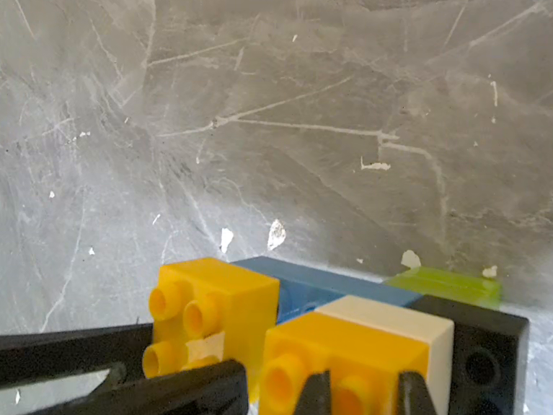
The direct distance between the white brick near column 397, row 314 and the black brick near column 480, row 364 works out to 0.02m.
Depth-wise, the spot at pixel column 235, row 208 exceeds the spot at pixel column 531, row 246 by 0.07m.
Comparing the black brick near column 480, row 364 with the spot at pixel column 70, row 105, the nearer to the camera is the black brick near column 480, row 364.
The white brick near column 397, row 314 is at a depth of 0.11m.
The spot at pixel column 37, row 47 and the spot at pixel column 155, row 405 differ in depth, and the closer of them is the spot at pixel column 155, row 405.
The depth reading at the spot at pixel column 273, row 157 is 0.20m.
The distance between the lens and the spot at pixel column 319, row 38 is 0.19m.
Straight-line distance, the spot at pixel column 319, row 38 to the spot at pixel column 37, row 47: 0.18m.
